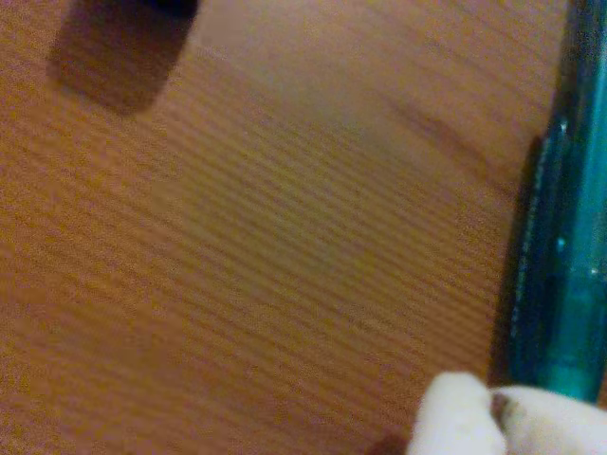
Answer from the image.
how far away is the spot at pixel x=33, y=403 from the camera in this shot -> Roughly 6.1cm from the viewpoint.
